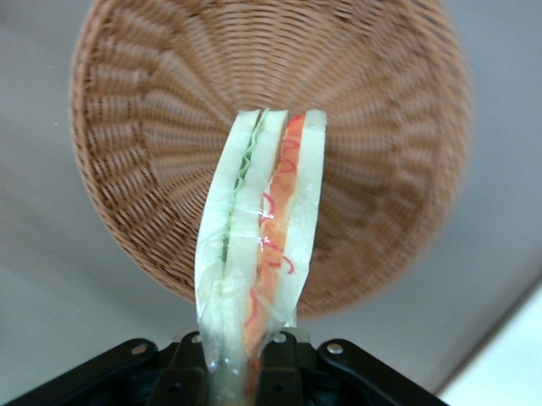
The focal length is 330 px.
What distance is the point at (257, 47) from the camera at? 25.3 centimeters
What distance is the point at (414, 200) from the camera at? 23.5 centimeters
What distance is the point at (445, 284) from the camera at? 29.5 centimeters
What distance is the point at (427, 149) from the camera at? 22.4 centimeters
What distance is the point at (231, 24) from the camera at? 25.1 centimeters
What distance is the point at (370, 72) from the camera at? 24.4 centimeters
